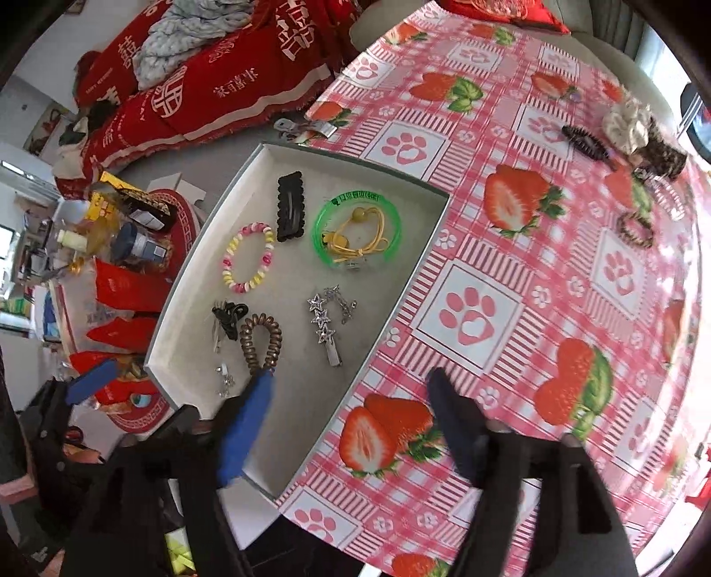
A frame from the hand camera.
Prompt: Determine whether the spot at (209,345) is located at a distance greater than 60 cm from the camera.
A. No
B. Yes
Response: A.

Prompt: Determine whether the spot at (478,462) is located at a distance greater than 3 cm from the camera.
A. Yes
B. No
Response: A.

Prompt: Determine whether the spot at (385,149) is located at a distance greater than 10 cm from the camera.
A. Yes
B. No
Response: A.

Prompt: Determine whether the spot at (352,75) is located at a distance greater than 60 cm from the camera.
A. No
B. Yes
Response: A.

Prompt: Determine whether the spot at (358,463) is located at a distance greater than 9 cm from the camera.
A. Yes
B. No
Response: A.

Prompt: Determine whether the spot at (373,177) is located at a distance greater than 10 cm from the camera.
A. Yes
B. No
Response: A.

